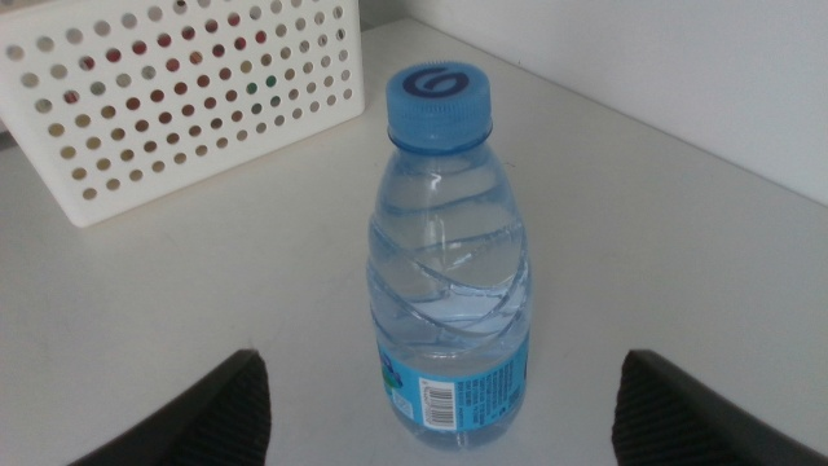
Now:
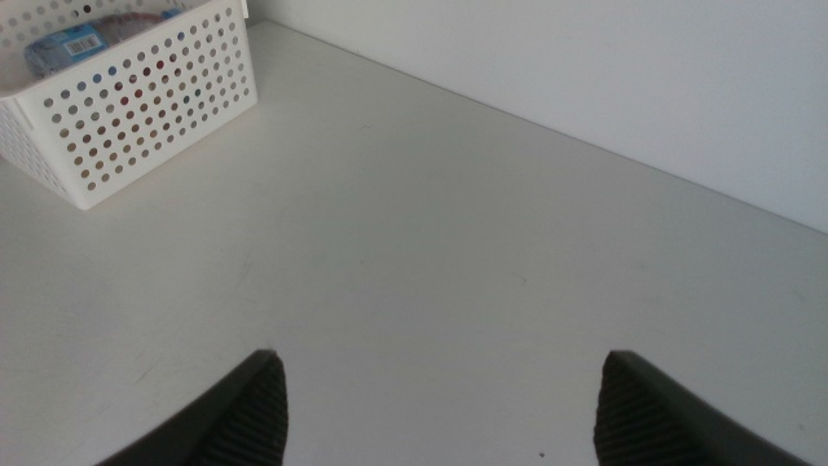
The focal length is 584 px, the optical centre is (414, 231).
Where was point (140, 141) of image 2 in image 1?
[172, 139]
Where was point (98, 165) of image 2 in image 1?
[102, 164]
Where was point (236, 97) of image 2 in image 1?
[331, 99]
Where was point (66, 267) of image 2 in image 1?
[15, 307]
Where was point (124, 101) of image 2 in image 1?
[148, 73]
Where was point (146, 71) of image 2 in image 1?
[189, 35]
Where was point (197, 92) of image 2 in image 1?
[270, 80]
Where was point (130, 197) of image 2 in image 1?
[148, 217]
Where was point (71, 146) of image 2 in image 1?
[56, 129]
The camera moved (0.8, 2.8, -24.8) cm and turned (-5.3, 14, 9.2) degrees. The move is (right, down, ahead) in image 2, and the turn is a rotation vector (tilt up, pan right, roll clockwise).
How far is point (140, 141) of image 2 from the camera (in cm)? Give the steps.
Same point in image 1: (172, 139)
Lens distortion: small
With the camera's turn undone = (172, 139) rotated by (5.3, -14, -9.2) degrees = (-44, 124)
Disparity in x = -44 - 140 = -184 px
Pixels from centre = -44 - 414 = -458 px
Depth = (focal length * move right - pixels from centre * move ahead) / disparity = (584 * 0.8 - (-458) * (-24.8)) / (-184) = (467.2 - 11358.4) / (-184) = -10891.2 / (-184) = 59.2 cm
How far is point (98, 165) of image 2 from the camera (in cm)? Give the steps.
Same point in image 1: (102, 164)
Lens distortion: small
With the camera's turn undone = (102, 164) rotated by (5.3, -14, -9.2) degrees = (-133, 165)
Disparity in x = -133 - 98 = -231 px
Pixels from centre = -133 - 414 = -547 px
Depth = (focal length * move right - pixels from centre * move ahead) / disparity = (584 * 0.8 - (-547) * (-24.8)) / (-231) = (467.2 - 13565.6) / (-231) = -13098.4 / (-231) = 56.7 cm
